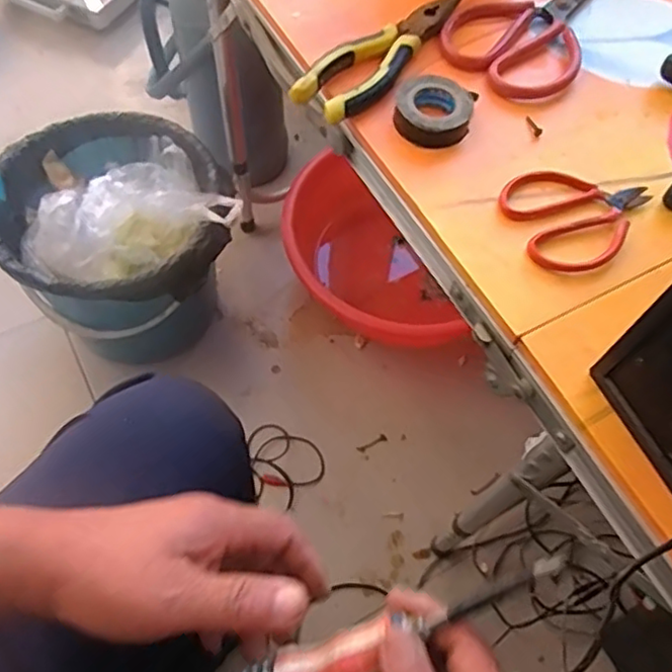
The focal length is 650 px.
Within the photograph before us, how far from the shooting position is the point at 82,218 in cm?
78.2

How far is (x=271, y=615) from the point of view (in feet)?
0.959

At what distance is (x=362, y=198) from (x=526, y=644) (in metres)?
0.672

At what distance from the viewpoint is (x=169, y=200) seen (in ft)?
2.585

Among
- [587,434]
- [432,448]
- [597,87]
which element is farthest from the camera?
[432,448]

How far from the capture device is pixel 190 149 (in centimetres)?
84.4

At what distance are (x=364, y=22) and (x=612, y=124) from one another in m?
0.212

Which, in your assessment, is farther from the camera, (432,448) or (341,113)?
(432,448)

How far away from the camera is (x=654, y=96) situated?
493mm

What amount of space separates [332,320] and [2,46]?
2.783 feet

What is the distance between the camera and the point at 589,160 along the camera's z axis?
0.459 meters

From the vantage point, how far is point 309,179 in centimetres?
98.7

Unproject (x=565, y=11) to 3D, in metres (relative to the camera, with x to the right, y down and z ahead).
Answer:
(0.185, -0.262, 0.522)

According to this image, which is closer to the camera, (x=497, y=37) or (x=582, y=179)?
(x=582, y=179)

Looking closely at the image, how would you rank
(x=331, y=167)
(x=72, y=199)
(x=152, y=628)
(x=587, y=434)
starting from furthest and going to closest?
(x=331, y=167), (x=72, y=199), (x=587, y=434), (x=152, y=628)

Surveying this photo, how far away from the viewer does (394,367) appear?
98.3 centimetres

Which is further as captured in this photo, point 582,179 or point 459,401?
point 459,401

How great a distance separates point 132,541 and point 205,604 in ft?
0.152

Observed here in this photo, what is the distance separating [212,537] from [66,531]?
0.218 feet

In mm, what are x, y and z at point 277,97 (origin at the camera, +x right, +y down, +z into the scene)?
(-90, -371, 1018)

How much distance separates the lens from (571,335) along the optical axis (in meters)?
0.389

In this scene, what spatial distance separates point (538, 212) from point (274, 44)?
0.264 m

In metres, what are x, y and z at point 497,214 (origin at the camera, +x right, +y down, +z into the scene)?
(0.108, -0.082, 0.433)
